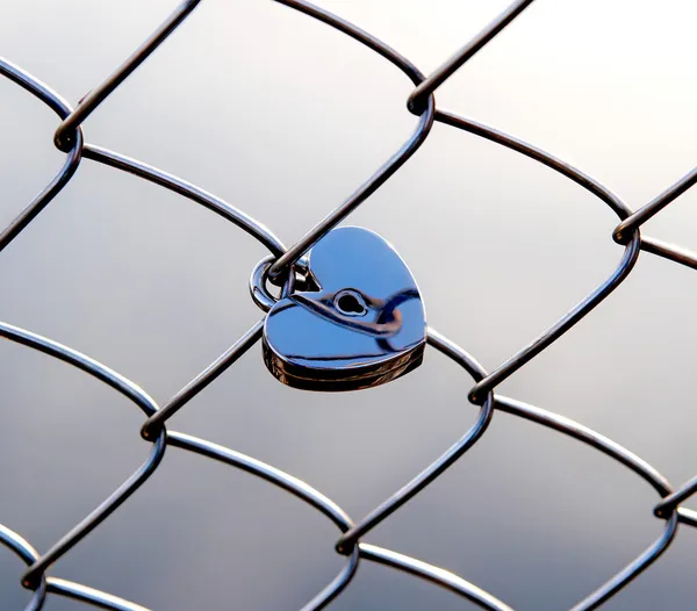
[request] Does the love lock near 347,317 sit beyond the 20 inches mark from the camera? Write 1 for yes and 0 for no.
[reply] 0
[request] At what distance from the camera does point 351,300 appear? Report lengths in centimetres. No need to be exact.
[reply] About 31 centimetres.
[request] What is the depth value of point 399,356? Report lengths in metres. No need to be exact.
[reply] Maybe 0.31 metres.
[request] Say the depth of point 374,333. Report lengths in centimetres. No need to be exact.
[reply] Roughly 31 centimetres from the viewpoint.
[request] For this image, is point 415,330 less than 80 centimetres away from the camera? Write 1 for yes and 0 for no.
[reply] 1
